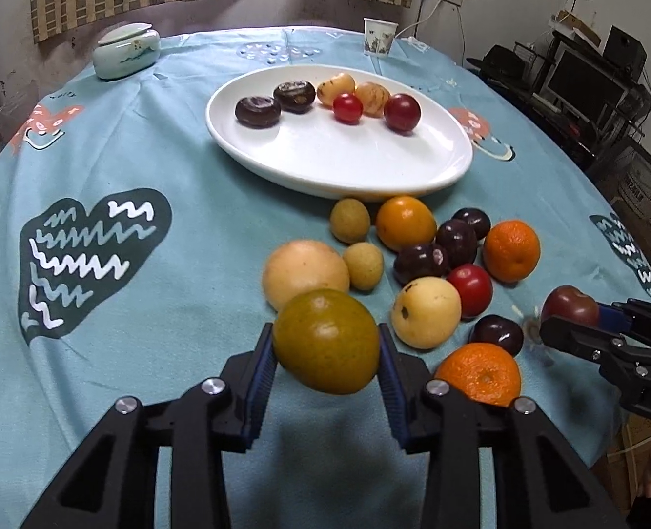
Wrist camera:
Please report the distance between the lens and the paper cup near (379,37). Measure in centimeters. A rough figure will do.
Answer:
47
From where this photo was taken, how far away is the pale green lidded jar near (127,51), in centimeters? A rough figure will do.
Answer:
32
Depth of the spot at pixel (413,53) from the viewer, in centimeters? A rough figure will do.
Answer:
56
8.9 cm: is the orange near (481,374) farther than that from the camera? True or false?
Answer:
True.
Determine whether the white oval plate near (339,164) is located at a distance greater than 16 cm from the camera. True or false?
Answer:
True.
